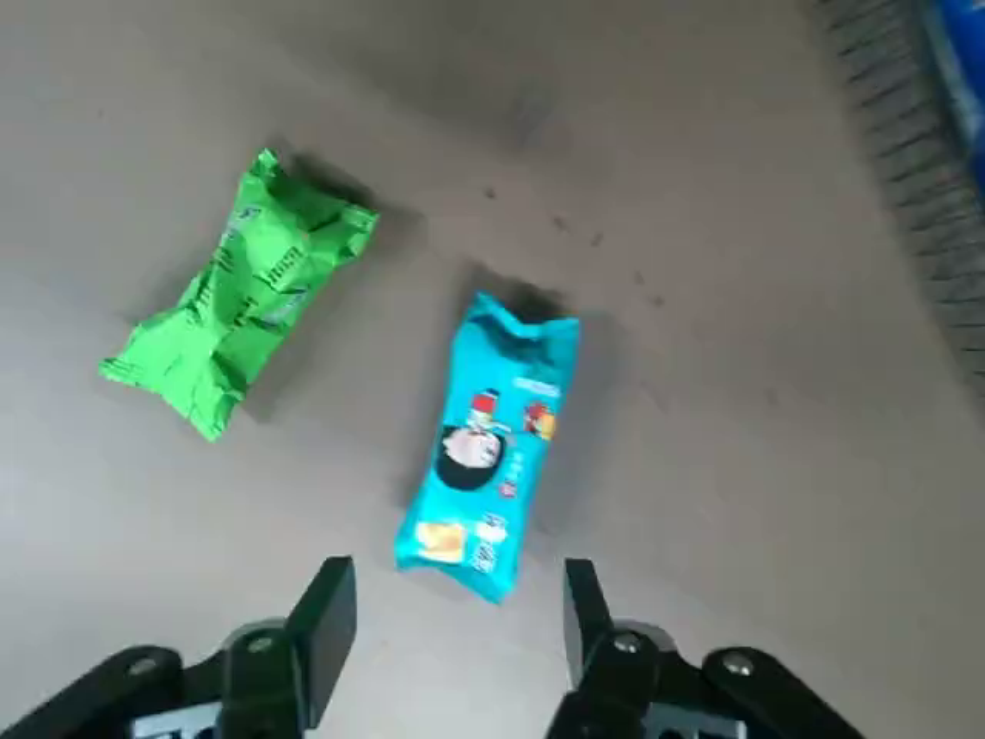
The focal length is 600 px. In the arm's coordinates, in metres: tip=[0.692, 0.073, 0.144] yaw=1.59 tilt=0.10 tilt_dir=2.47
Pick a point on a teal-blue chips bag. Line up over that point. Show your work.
Teal-blue chips bag: pixel (485, 448)
Going straight down, the gripper lands at: (461, 490)
Offset right in the image ≈ 0.010 m
Offset up in the image ≈ 0.018 m
Image right, in the arm's axes = (cos(yaw), sin(yaw)) = (cos(1.59), sin(1.59)) = (-0.019, 1.000)
Image up, in the arm's axes = (-sin(yaw), cos(yaw)) = (-1.000, -0.019)
Move = offset right × image right + offset up × image up = 0.010 × (-0.019, 1.000) + 0.018 × (-1.000, -0.019) = (-0.018, 0.010) m
Goal = tip + move = (0.692, 0.073) + (-0.018, 0.010) = (0.674, 0.083) m
Length of the move = √((-0.018)² + 0.010²) = 0.021 m
Lined up before the move (within 0.02 m)? 0.021 ≥ 0.02, so no
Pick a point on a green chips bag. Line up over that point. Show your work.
Green chips bag: pixel (240, 331)
Going straight down, the gripper lands at: (461, 490)
Offset right in the image ≈ -0.090 m
Offset up in the image ≈ 0.069 m
Image right, in the arm's axes = (cos(yaw), sin(yaw)) = (cos(1.59), sin(1.59)) = (-0.019, 1.000)
Image up, in the arm's axes = (-sin(yaw), cos(yaw)) = (-1.000, -0.019)
Move = offset right × image right + offset up × image up = -0.090 × (-0.019, 1.000) + 0.069 × (-1.000, -0.019) = (-0.067, -0.091) m
Goal = tip + move = (0.692, 0.073) + (-0.067, -0.091) = (0.625, -0.018) m
Length of the move = √((-0.067)² + (-0.091)²) = 0.113 m
Lined up before the move (within 0.02 m)? 0.113 ≥ 0.02, so no
